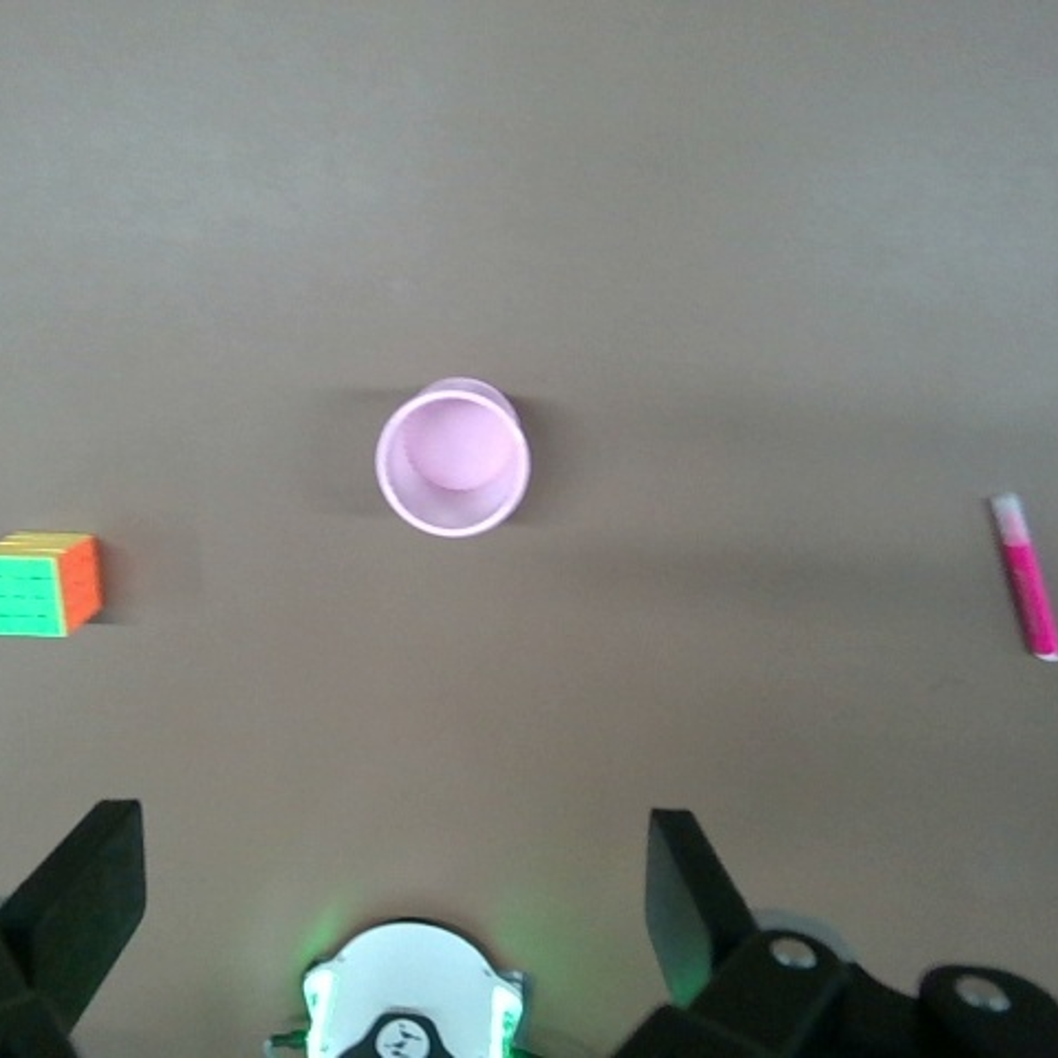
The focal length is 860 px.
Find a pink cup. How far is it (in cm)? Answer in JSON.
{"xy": [452, 459], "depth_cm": 60.6}
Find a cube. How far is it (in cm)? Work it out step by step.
Position in the image: (38, 585)
Endpoints: (38, 532), (38, 638)
Span in the image = 638 - 532 = 106 px
Physical span ~ 7.9 cm
Depth = focal length * physical span / span in the image = 860 * 7.9 / 106 = 64.1 cm
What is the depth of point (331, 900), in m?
0.726
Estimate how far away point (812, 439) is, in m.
0.593
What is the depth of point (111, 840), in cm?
13.6
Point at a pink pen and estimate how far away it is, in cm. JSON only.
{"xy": [1026, 576], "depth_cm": 60.3}
